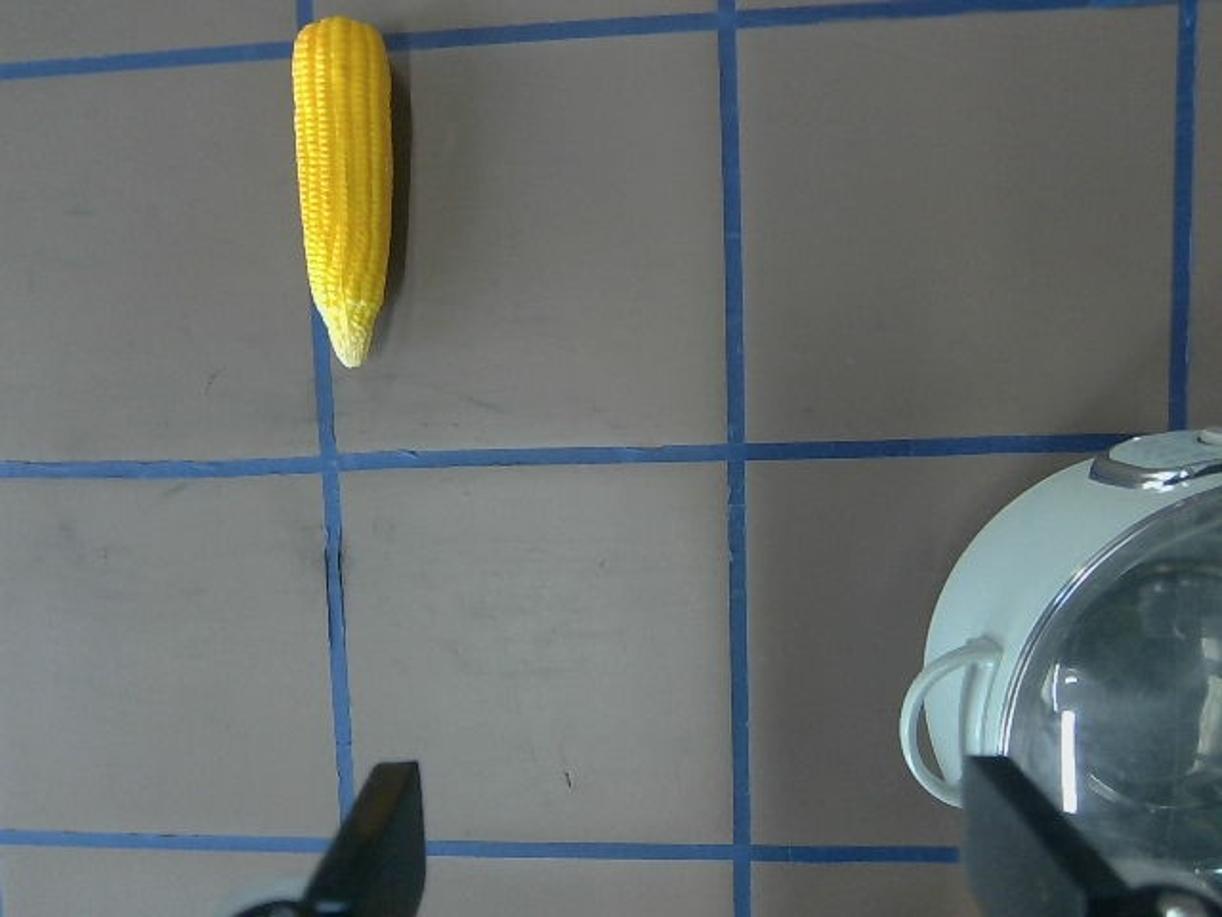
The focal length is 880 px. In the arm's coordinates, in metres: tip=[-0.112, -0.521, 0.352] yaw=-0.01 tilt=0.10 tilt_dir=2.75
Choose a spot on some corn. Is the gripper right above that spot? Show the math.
Corn: at (340, 67)
Spot straight below the gripper: (695, 519)
Gap right in the image ≈ -0.183 m
Gap up in the image ≈ 0.245 m
Image right, in the arm's axes = (cos(yaw), sin(yaw)) = (cos(-0.01), sin(-0.01)) = (1.000, -0.010)
Image up, in the arm's axes = (-sin(yaw), cos(yaw)) = (0.010, 1.000)
Move = gap right * image right + gap up * image up = -0.183 * (1.000, -0.010) + 0.245 * (0.010, 1.000) = (-0.181, 0.247) m
New position = tip + move = (-0.112, -0.521) + (-0.181, 0.247) = (-0.293, -0.274) m
Length of the move = sqrt((-0.181)^2 + 0.247^2) = 0.306 m
Lined up (within 0.02 m)? 0.306 >= 0.02, so no
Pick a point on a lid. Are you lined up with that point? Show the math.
Lid: at (1114, 705)
Spot straight below the gripper: (695, 519)
Gap right in the image ≈ 0.205 m
Gap up in the image ≈ -0.084 m
Image right, in the arm's axes = (cos(yaw), sin(yaw)) = (cos(-0.01), sin(-0.01)) = (1.000, -0.010)
Image up, in the arm's axes = (-sin(yaw), cos(yaw)) = (0.010, 1.000)
Move = gap right * image right + gap up * image up = 0.205 * (1.000, -0.010) + (-0.084) * (0.010, 1.000) = (0.204, -0.086) m
New position = tip + move = (-0.112, -0.521) + (0.204, -0.086) = (0.092, -0.607) m
Length of the move = sqrt(0.204^2 + (-0.086)^2) = 0.221 m
Lined up (within 0.02 m)? 0.221 >= 0.02, so no
